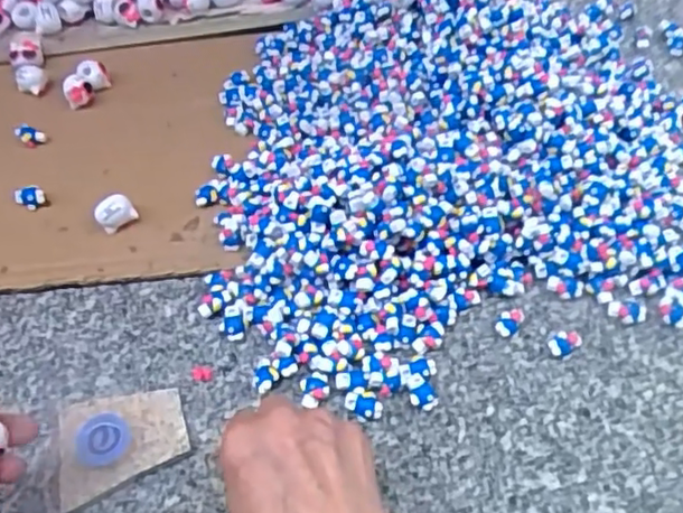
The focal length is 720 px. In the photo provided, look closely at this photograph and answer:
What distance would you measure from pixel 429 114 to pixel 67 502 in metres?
0.356

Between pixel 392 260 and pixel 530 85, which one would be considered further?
pixel 530 85

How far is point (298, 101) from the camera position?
0.573m

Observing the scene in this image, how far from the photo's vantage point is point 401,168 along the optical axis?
1.632ft

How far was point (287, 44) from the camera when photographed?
627 mm

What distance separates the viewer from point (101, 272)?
49.8 cm

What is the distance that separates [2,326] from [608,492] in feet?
1.294

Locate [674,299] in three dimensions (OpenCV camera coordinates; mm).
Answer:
(216, 28, 467)

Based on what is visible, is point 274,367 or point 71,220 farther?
point 71,220

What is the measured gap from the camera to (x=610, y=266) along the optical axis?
1.546 ft

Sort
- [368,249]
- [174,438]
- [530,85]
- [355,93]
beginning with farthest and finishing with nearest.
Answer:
[355,93]
[530,85]
[368,249]
[174,438]

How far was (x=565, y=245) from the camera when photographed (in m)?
0.474

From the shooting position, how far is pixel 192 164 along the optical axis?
0.560 m

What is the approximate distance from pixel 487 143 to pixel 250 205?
175 mm

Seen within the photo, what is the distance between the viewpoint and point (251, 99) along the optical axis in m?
0.588

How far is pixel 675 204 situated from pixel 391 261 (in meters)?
0.209

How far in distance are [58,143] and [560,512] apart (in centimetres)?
45.8

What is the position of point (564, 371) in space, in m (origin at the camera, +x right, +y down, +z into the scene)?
(0.139, 0.071, 0.447)

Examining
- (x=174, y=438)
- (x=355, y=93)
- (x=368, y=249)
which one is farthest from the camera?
(x=355, y=93)

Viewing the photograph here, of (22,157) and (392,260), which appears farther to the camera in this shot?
(22,157)

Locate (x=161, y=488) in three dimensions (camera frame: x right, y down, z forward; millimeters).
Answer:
(-103, 133, 412)

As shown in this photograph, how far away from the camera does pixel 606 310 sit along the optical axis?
1.546ft

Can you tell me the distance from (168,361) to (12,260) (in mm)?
143
